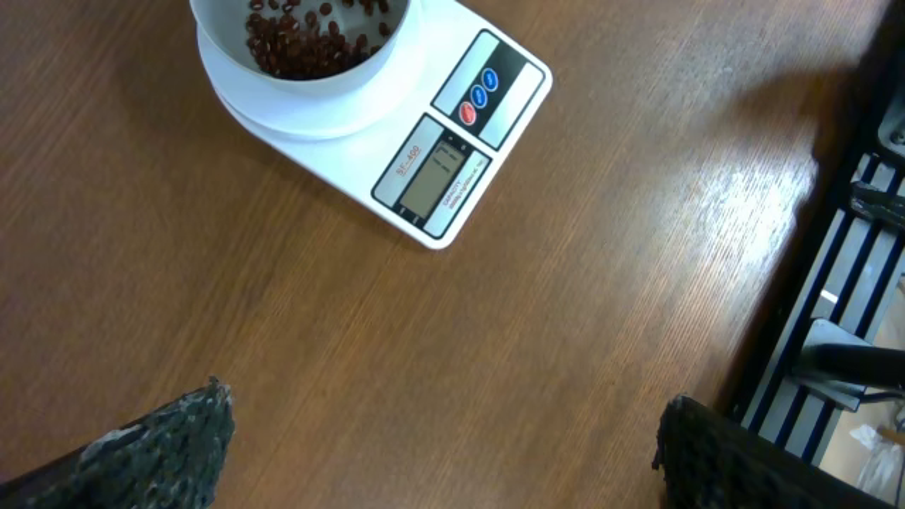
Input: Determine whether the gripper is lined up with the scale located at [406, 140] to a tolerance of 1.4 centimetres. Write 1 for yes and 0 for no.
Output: 0
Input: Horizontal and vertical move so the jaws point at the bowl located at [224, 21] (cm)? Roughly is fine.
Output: Translate 13 centimetres left and 8 centimetres up.
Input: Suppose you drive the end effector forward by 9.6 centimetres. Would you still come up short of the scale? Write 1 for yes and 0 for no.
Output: 1
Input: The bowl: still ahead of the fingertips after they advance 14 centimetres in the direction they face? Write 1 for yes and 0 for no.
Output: 1
